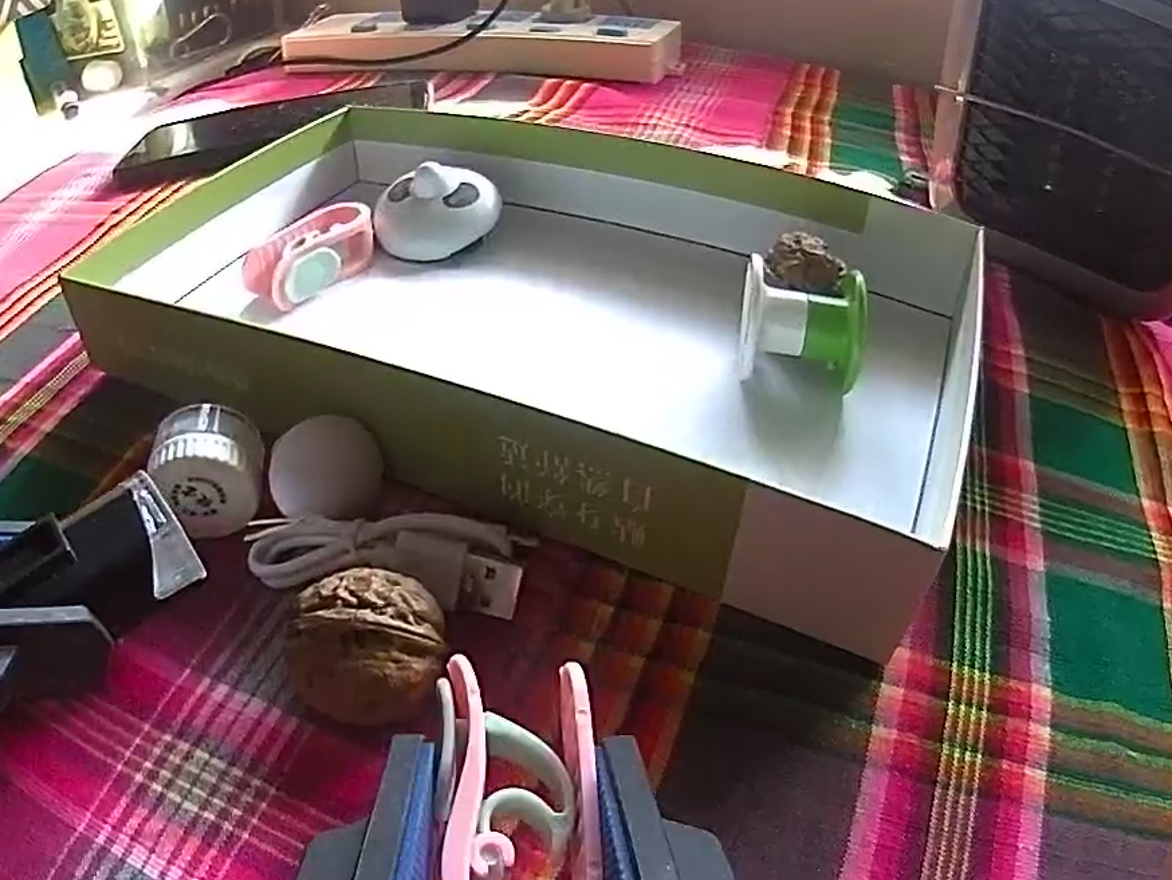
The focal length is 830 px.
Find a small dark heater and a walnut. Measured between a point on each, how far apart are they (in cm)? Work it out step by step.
Small dark heater: at (1094, 81), depth: about 18.7 cm
Walnut: at (372, 637), depth: about 14.1 cm
Difference in the image plane: about 27.8 cm
Depth difference = 18.7 - 14.1 = 4.6 cm
Total distance = sqrt(difference in the image plane^2 + depth difference^2) = sqrt(27.8^2 + 4.6^2) = 28.2 cm
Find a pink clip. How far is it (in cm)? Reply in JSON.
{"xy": [326, 244], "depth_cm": 24.4}
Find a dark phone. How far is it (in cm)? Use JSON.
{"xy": [185, 146], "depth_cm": 34.9}
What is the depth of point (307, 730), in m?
0.15
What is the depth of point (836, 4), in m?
0.43
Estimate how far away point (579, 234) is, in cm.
26.7
